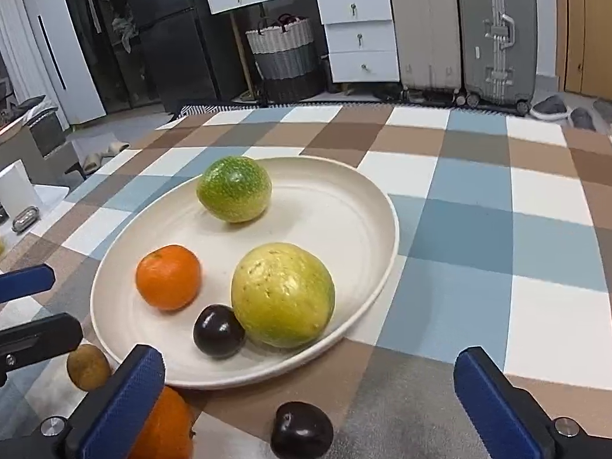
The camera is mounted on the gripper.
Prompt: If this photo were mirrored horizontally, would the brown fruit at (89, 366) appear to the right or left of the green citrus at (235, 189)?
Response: right

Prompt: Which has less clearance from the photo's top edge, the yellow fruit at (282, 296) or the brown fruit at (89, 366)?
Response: the yellow fruit

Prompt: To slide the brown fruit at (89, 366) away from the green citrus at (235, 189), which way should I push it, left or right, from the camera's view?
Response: left

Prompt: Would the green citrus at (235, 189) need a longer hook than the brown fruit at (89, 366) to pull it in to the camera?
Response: yes

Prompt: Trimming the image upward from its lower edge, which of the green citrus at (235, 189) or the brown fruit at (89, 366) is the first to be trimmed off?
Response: the brown fruit

